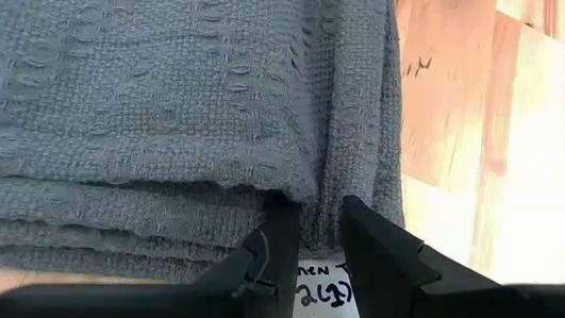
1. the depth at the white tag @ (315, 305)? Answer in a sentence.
I'd estimate 10.5 cm.
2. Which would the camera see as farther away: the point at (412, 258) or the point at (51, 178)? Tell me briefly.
Looks like the point at (51, 178).
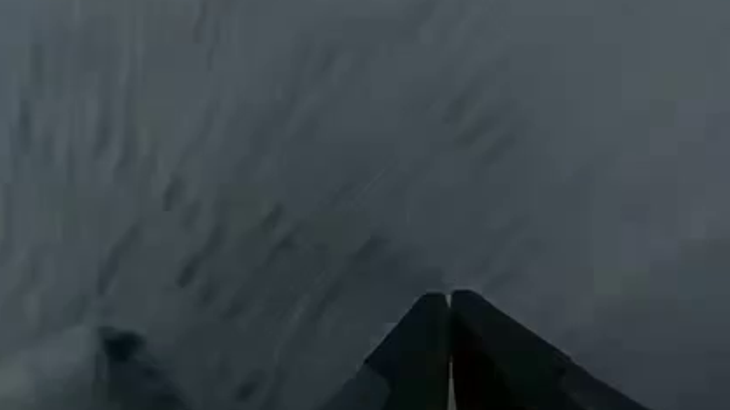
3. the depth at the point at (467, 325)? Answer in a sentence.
I'd estimate 8.7 cm.
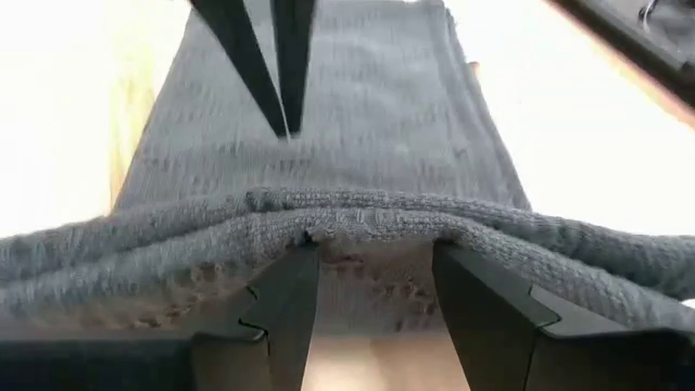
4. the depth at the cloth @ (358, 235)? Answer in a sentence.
I'd estimate 10.9 cm.
